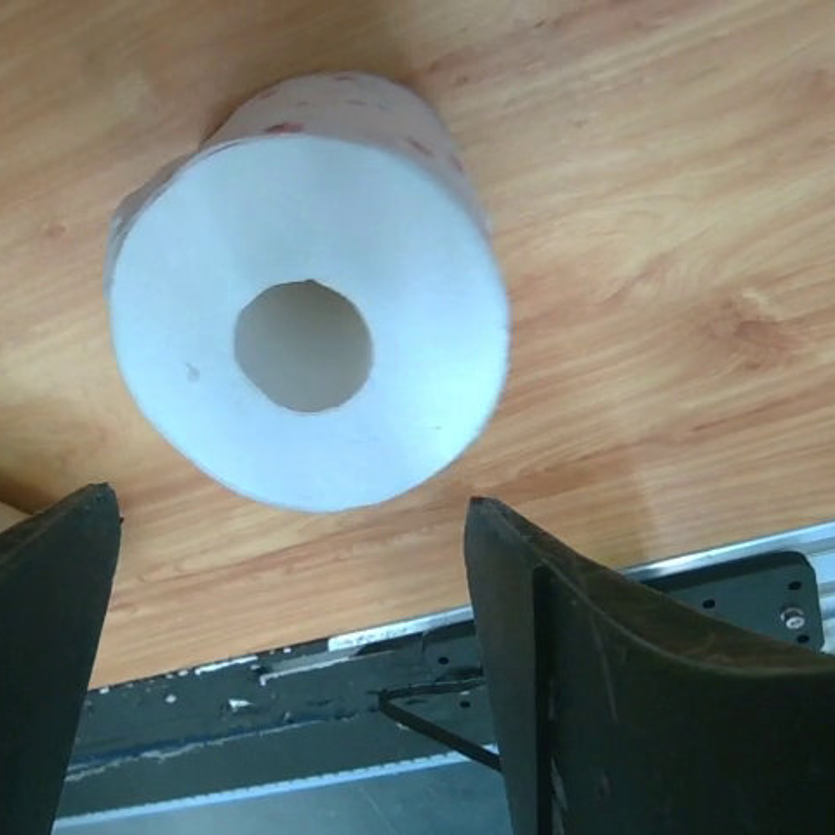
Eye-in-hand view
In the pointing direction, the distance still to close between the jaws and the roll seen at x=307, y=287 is 7.1 centimeters.
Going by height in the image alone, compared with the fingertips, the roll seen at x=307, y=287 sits higher.
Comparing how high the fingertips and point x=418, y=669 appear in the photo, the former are higher.
